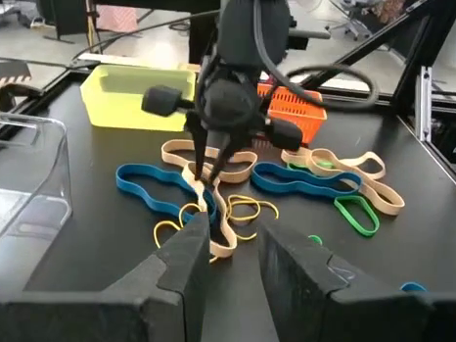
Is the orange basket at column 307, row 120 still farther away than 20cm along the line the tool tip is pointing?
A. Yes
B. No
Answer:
A
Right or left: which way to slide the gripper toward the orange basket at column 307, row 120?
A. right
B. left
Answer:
A
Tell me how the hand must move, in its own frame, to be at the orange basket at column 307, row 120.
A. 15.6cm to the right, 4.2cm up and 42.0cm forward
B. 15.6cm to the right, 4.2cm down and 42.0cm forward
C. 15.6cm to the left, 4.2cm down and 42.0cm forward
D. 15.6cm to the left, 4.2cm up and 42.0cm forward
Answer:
B
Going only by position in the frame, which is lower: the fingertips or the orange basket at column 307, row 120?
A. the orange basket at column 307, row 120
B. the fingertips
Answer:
B
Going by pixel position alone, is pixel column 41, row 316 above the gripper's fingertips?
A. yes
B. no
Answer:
B
